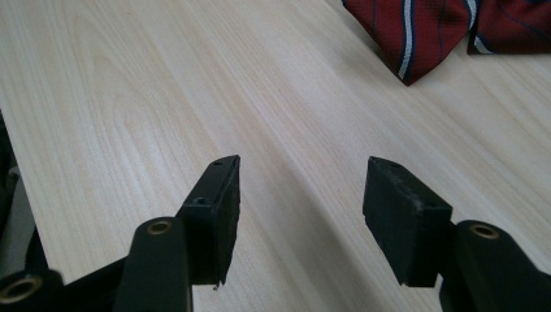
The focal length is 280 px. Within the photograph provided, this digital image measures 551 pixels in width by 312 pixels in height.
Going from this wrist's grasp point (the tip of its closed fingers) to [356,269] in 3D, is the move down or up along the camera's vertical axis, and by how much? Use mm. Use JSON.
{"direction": "down", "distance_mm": 46}

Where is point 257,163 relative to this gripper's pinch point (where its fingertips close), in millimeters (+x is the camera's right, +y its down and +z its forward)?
(-18, -5, 42)

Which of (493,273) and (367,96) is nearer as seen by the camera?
(493,273)

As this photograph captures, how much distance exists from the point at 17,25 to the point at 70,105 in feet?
0.28

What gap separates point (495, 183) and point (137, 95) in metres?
0.21

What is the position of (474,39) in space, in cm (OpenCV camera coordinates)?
(11.3, -6.6, 15.8)

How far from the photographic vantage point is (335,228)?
0.461 ft

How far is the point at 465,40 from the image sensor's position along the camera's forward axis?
0.551ft

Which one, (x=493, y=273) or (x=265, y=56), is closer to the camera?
(x=493, y=273)

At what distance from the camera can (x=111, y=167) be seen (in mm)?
160

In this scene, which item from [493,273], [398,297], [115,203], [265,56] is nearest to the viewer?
[493,273]

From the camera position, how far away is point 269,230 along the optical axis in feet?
0.47

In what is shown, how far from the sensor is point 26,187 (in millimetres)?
160

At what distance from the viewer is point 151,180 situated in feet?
0.51

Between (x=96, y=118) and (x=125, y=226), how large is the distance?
71 mm

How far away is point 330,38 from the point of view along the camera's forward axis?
0.18 metres

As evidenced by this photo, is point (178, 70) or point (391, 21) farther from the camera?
point (178, 70)

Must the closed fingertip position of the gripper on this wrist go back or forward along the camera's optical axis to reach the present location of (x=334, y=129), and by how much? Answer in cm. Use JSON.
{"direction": "forward", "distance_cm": 4.5}

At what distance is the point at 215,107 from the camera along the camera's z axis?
6.56 inches

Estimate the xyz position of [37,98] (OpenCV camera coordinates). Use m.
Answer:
(-0.152, -0.038, 0.180)

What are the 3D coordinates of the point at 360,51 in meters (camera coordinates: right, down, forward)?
(0.053, -0.064, 0.171)

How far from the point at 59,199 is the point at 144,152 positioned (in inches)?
2.10

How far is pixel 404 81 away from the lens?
0.525 feet

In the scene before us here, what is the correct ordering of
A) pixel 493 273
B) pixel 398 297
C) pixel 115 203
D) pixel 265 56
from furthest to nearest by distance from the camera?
pixel 265 56 → pixel 115 203 → pixel 398 297 → pixel 493 273

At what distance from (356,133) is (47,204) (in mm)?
177

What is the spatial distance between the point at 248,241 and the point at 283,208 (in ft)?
0.08

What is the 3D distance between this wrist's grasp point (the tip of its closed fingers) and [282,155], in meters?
0.04
